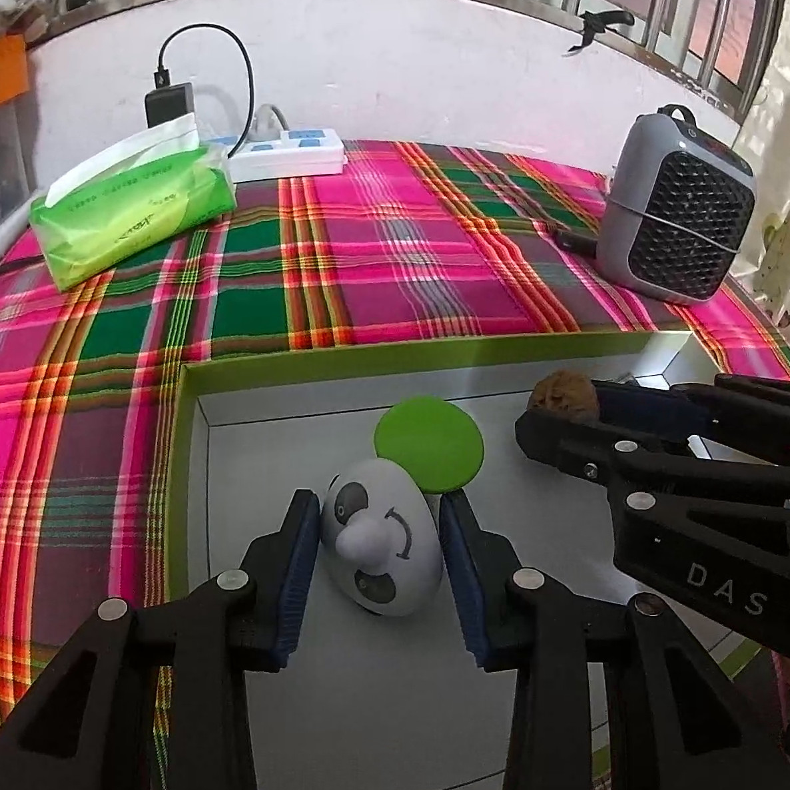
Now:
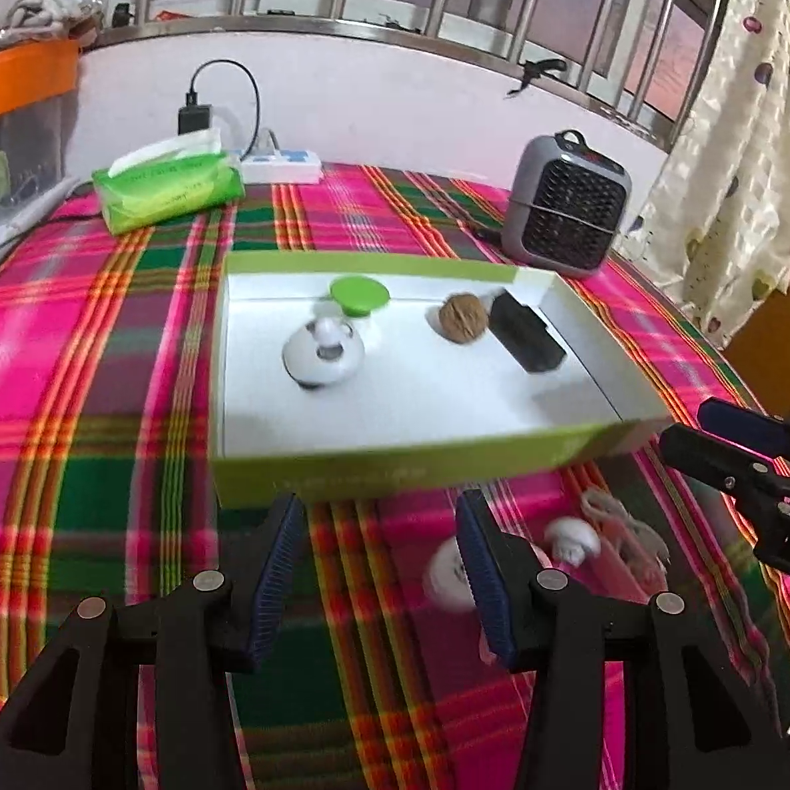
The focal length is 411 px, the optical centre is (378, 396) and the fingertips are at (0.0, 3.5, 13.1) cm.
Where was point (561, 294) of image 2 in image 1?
[690, 356]
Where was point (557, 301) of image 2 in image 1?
[684, 364]
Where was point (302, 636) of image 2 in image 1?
out of view
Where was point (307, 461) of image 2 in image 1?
out of view
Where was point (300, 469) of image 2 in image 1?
out of view
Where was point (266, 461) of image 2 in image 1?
out of view
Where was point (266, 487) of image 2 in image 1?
out of view
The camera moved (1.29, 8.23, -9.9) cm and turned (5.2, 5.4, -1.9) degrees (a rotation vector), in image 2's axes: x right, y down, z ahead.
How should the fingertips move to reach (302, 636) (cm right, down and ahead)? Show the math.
In image 1: out of view, so can't triangulate
Depth ≈ 12.5 cm
Right of the camera ≈ -2.7 cm
Down from the camera ≈ 8.4 cm
Offset = (right, down, depth) - fingertips = (-2.7, 8.4, 12.5) - (0.0, 3.5, 13.1) = (-2.7, 4.9, -0.6) cm
Between the fingers? no
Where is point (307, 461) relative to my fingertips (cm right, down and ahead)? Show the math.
In image 1: out of view, so can't triangulate
Depth ≈ 13.7 cm
Right of the camera = (x - centre x) * depth / focal length = (307 - 378) * 13.7 / 411 = -2.4 cm
Down from the camera = (y - centre y) * depth / focal length = (461 - 396) * 13.7 / 411 = 2.2 cm
Offset = (right, down, depth) - fingertips = (-2.4, 2.2, 13.7) - (0.0, 3.5, 13.1) = (-2.4, -1.3, 0.6) cm
Between the fingers? maybe
